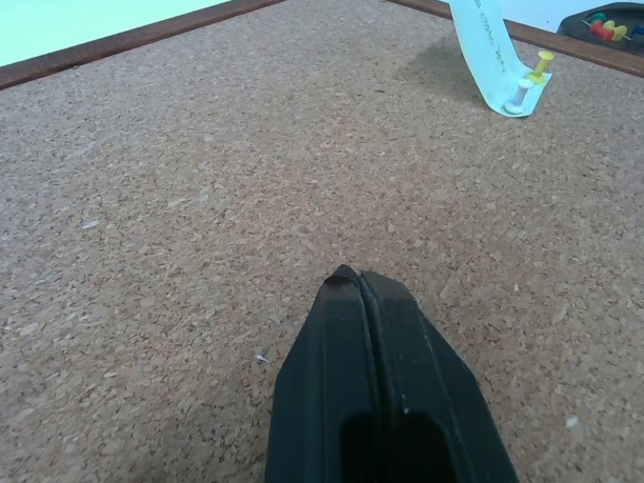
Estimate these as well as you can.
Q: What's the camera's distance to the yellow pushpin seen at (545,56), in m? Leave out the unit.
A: 0.18
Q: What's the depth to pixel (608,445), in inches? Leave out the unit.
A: 3
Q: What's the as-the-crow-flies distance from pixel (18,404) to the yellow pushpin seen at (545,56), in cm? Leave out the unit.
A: 23
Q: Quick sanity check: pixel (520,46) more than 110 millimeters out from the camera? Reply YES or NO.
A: YES
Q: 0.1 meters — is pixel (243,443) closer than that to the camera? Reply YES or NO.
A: YES
